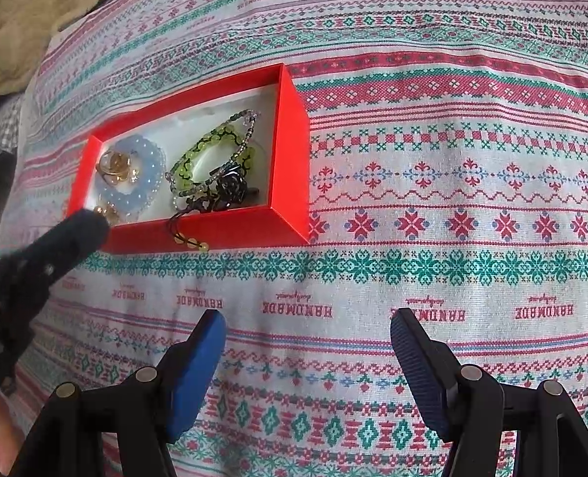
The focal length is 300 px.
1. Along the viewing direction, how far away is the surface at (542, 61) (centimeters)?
15 cm.
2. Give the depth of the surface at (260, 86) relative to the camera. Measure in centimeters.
17 cm.
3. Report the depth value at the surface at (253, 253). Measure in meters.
0.19 m.
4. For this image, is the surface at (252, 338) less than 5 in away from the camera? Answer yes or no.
No.
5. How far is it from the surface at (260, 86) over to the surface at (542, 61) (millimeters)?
230 mm.
